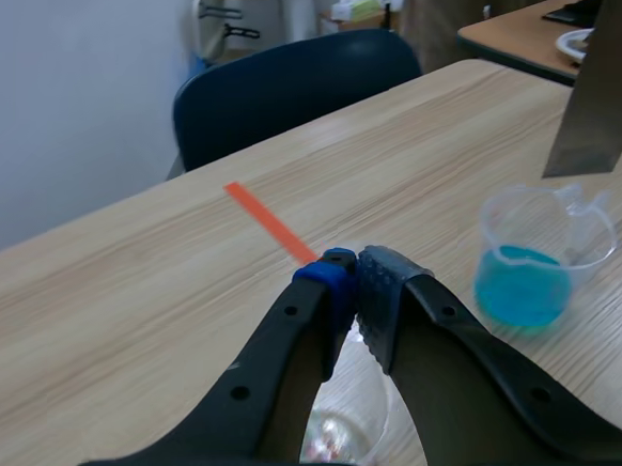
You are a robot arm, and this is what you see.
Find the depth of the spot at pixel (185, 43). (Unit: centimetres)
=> Close to 185.1 cm.
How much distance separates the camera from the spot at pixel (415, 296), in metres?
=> I'd estimate 0.095 m.
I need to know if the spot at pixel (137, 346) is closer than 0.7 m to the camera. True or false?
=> true
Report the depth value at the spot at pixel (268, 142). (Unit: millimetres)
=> Estimated at 597 mm.
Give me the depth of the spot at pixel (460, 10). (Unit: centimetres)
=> The camera is 112.0 cm from the spot at pixel (460, 10).
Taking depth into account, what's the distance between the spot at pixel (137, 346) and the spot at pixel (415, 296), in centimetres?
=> It's about 32.9 cm.
